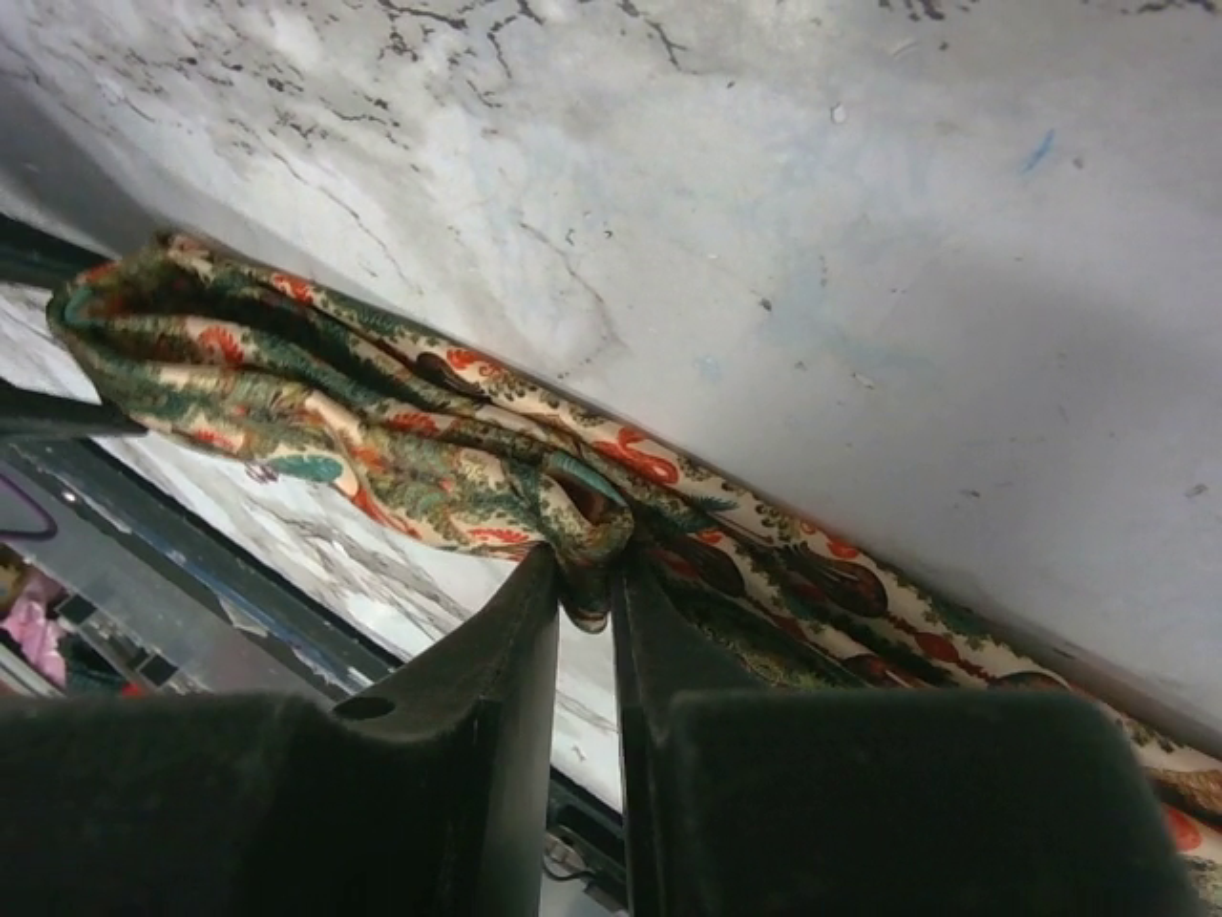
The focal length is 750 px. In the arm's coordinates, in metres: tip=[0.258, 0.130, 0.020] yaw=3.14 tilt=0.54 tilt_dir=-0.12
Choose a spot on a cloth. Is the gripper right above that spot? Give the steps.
Cloth: pixel (252, 363)
Spot straight below the gripper: (606, 534)
Error right in the picture: about -0.067 m
Error up in the picture: about 0.032 m
Picture right, in the arm's axes = (cos(yaw), sin(yaw)) = (cos(3.14), sin(3.14)) = (-1.000, 0.002)
Picture up, in the arm's axes = (-sin(yaw), cos(yaw)) = (-0.002, -1.000)
Move = error right * picture right + error up * picture up = -0.067 * (-1.000, 0.002) + 0.032 * (-0.002, -1.000) = (0.067, -0.032) m
New position = tip + move = (0.258, 0.130) + (0.067, -0.032) = (0.325, 0.098) m
Distance to move = sqrt(0.067^2 + (-0.032)^2) = 0.074 m
Lined up (within 0.02 m)? 0.074 >= 0.02, so no
